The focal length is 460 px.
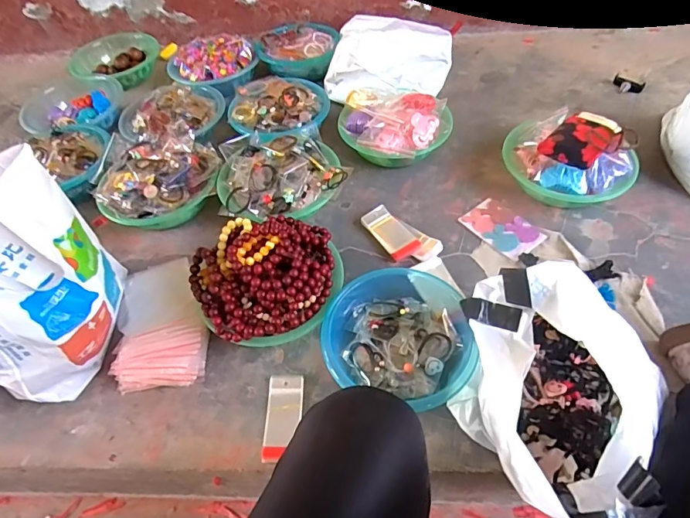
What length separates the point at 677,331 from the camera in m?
0.682

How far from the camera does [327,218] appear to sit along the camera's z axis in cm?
91.7

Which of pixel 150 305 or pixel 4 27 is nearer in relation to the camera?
pixel 150 305

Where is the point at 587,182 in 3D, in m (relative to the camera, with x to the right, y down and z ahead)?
(0.444, -0.141, 0.833)

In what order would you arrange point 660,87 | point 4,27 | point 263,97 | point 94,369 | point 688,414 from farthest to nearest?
point 4,27, point 660,87, point 263,97, point 94,369, point 688,414

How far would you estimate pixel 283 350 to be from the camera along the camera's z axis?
742 millimetres

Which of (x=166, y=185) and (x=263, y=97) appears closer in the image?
(x=166, y=185)

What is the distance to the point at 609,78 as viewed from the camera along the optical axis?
3.840 feet

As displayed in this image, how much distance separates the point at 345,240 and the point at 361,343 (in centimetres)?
24.6

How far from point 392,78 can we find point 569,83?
46.0 cm

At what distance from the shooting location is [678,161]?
0.901m

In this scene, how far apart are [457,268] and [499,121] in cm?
46.5

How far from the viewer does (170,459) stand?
67.1 cm

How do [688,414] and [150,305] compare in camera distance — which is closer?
[688,414]

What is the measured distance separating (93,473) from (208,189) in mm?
518

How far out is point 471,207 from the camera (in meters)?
0.909

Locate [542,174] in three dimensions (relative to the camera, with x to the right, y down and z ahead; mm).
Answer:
(368, -158, 850)

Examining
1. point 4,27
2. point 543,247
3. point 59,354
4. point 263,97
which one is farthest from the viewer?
point 4,27

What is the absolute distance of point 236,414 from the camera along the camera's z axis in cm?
69.1

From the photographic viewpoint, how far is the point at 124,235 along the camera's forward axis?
0.934 m

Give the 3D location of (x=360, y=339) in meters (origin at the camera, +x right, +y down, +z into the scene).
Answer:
(0.024, 0.125, 0.712)

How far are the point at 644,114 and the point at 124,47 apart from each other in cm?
139.0

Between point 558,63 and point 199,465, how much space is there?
1.253m
